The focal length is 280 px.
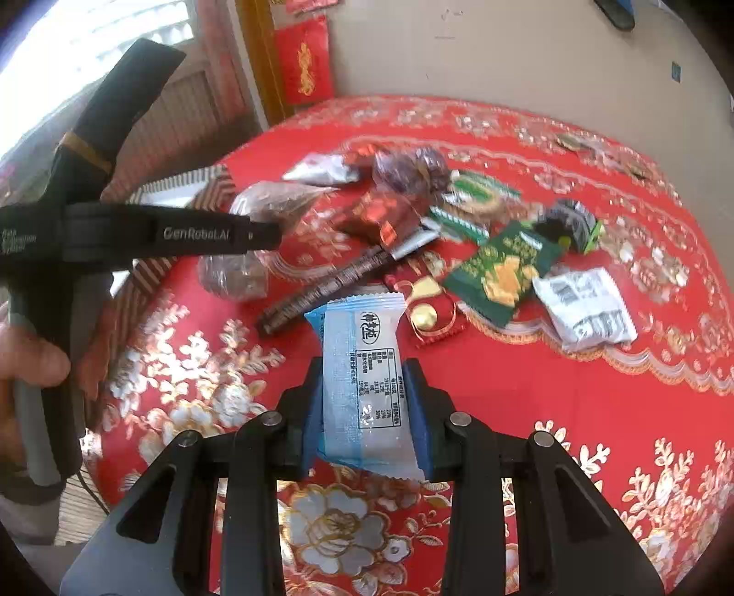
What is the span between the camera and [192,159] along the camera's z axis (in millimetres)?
529

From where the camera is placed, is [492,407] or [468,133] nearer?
[492,407]

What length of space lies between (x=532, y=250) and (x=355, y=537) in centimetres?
21.1

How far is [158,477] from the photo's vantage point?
1.80 inches

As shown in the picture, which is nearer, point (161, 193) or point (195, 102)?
point (161, 193)

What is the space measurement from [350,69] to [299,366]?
722 millimetres

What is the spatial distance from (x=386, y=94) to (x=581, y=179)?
50.7 centimetres

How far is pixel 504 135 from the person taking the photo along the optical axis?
0.342 m

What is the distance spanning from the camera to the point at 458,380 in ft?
0.465

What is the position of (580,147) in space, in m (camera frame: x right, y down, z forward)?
(0.346, -0.243, 0.301)

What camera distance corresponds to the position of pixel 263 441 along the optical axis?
64 mm

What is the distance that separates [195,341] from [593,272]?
29.6 centimetres

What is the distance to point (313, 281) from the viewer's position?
0.197 meters

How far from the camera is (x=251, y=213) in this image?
6.63 inches

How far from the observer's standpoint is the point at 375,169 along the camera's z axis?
21.9cm

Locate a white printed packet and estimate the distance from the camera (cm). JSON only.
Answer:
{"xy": [585, 309], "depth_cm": 13.1}

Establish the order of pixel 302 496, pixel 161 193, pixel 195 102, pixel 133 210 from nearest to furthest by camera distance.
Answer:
pixel 133 210 → pixel 302 496 → pixel 161 193 → pixel 195 102

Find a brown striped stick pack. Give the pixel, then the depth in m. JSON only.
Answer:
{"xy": [320, 288], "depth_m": 0.177}

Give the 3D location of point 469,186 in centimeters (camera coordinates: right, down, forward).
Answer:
(8.9, -9.5, 21.3)
